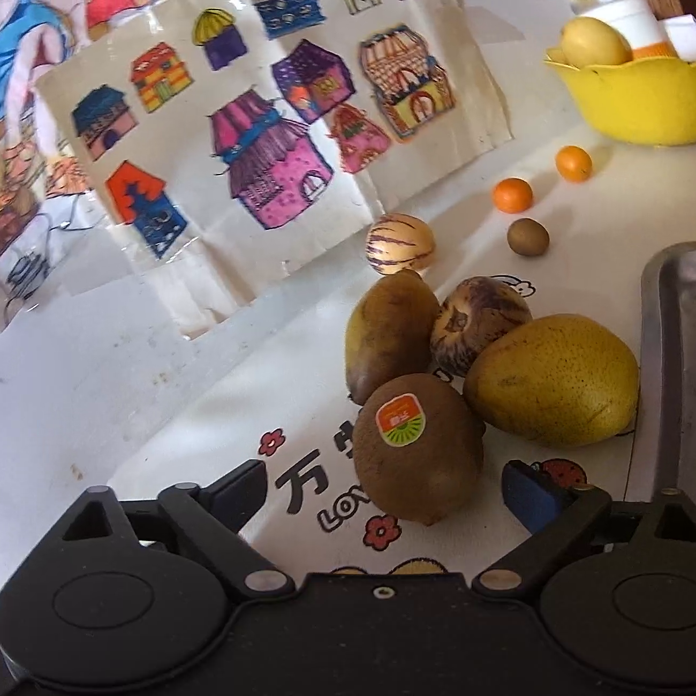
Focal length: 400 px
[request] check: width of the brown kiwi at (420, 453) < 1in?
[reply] no
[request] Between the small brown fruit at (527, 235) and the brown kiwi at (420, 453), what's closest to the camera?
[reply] the brown kiwi
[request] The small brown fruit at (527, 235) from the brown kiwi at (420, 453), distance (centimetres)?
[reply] 18.0cm
